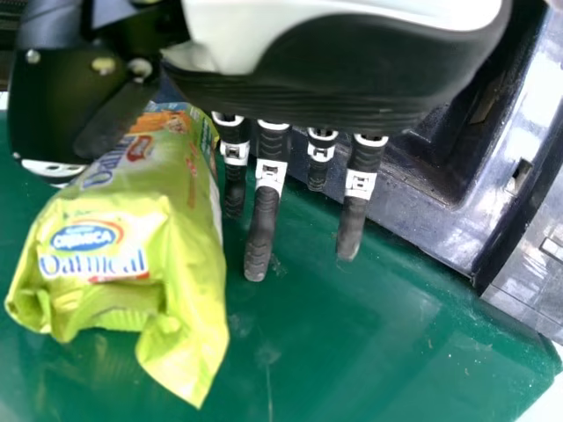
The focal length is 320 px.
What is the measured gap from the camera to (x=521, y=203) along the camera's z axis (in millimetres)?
162

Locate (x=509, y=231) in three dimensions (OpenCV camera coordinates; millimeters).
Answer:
(129, 25, 164)

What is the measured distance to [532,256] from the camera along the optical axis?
0.15 metres

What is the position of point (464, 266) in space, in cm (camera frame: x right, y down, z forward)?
(11.1, 4.9, 18.7)

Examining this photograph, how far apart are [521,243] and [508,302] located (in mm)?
37

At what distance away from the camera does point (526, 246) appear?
14.7 centimetres

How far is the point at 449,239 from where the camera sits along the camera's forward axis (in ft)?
0.62

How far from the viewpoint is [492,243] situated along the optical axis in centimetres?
17.6

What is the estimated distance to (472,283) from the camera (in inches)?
6.99

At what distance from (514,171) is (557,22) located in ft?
0.33

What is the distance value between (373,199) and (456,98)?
306 mm

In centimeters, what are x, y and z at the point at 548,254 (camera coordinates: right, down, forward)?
(14.3, 3.6, 14.3)

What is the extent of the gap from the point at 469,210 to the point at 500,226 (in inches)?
0.92

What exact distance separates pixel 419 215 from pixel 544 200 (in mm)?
79

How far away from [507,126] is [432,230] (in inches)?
3.19

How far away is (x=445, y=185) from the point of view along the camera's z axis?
201 mm

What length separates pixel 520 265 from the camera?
0.492 ft

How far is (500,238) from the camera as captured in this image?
0.561 ft
